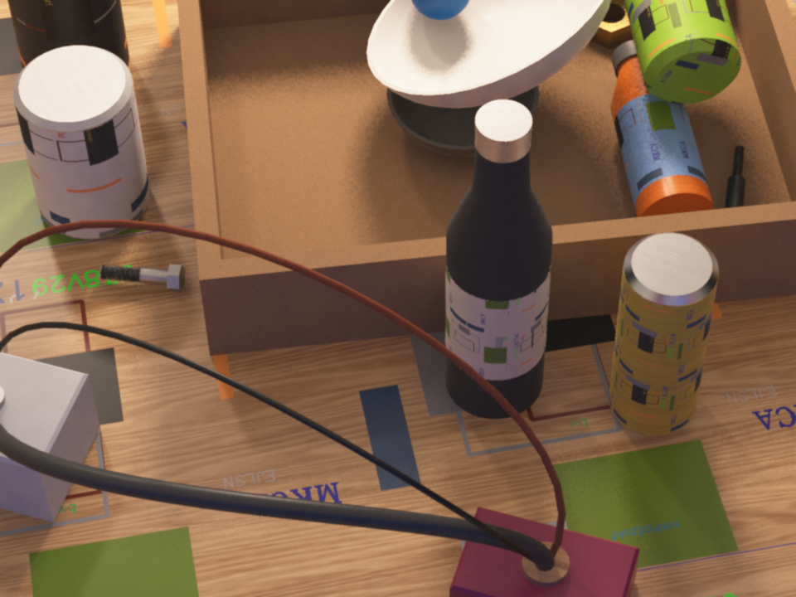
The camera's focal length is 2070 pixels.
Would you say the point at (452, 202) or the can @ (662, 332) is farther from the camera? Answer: point at (452, 202)
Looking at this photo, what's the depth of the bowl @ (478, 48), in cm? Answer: 139
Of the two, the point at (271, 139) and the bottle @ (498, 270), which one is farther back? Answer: point at (271, 139)
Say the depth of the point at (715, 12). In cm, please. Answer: 132
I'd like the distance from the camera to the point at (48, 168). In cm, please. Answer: 130
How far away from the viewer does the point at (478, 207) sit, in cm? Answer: 113
